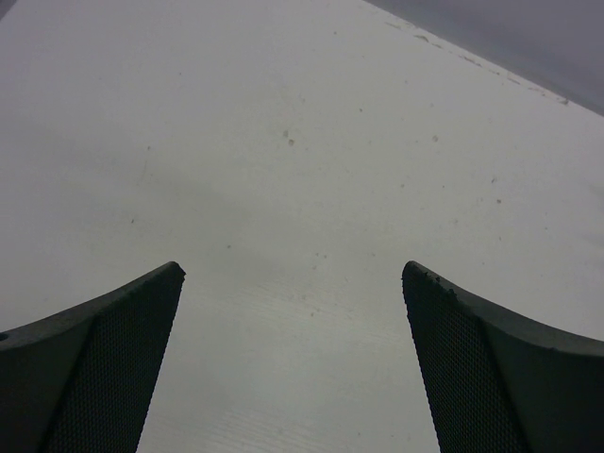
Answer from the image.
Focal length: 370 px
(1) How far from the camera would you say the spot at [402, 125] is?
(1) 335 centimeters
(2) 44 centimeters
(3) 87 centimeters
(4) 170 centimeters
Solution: (2) 44 centimeters
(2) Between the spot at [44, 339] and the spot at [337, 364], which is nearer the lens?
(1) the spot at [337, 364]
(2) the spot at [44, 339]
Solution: (2) the spot at [44, 339]
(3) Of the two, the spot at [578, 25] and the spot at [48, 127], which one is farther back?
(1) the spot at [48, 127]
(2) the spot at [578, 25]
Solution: (2) the spot at [578, 25]
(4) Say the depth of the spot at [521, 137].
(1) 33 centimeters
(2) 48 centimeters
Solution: (2) 48 centimeters
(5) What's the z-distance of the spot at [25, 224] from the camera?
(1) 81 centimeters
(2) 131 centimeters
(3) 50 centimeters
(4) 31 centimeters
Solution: (4) 31 centimeters
